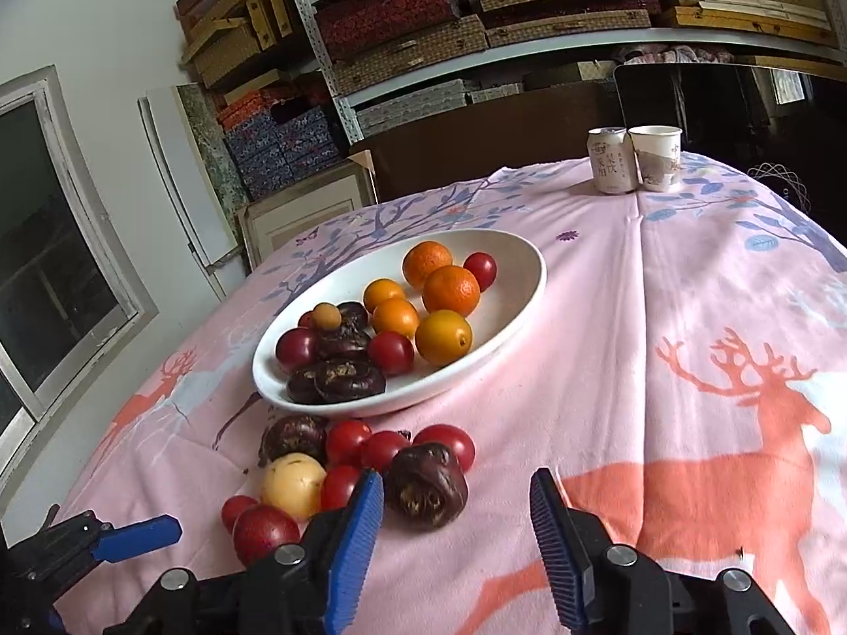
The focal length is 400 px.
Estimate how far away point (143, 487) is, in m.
0.28
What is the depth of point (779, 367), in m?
0.19
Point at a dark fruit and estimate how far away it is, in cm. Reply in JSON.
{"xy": [424, 485], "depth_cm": 17.5}
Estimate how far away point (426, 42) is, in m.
0.96
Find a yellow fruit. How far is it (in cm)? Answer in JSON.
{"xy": [446, 334], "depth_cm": 25.5}
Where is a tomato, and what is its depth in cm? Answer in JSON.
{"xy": [446, 434], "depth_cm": 20.3}
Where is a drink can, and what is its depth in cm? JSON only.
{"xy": [612, 160], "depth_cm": 44.8}
